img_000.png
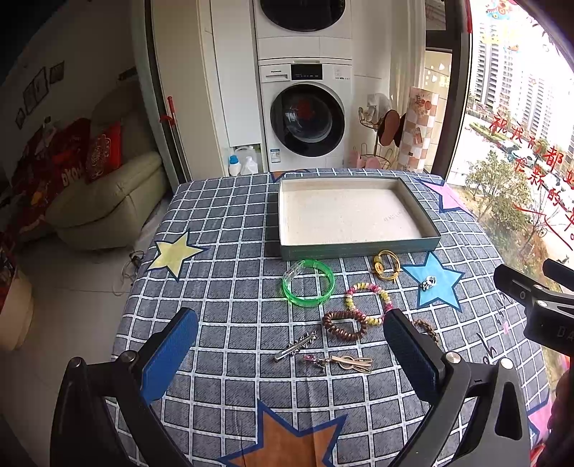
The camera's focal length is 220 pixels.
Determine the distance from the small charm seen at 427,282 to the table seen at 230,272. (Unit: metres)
Around 0.325m, point to point.

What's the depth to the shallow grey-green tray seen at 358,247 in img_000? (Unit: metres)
I'd estimate 0.339m.

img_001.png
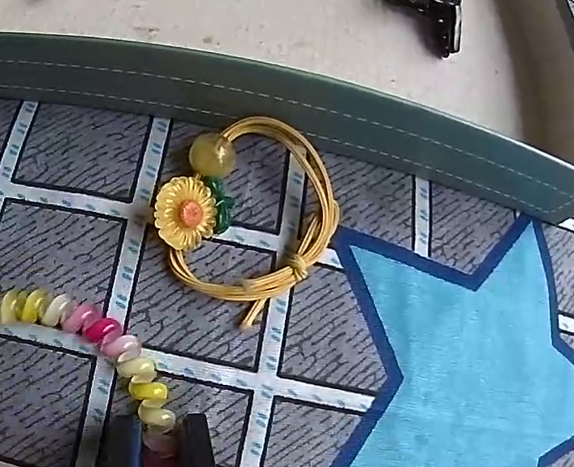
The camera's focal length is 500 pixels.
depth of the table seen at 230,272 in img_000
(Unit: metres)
It's about 0.348m away.

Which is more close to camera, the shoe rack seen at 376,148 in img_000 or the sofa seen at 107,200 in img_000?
The closer one is the sofa.

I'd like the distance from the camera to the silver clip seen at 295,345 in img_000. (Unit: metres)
Its depth is about 0.256m.

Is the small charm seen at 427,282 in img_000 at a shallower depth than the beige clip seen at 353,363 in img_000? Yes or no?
no

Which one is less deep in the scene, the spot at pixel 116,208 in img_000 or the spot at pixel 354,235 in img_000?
Looks like the spot at pixel 354,235 in img_000.

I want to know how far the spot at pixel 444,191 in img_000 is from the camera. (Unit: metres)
About 0.493m.

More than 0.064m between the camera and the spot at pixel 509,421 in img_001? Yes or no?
yes

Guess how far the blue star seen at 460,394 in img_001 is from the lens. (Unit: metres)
I'd estimate 0.148m.

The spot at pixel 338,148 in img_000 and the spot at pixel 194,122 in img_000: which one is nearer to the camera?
The spot at pixel 194,122 in img_000 is nearer the lens.

